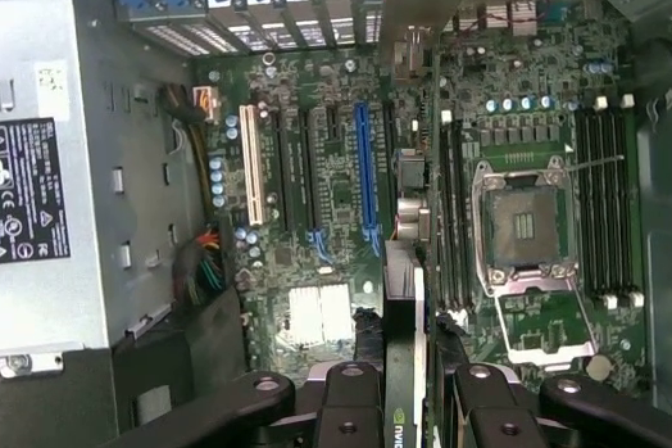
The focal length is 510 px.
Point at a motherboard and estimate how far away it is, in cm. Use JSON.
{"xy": [513, 195], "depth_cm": 37.9}
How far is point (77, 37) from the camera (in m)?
0.227
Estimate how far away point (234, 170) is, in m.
0.372
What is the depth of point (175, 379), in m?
0.258
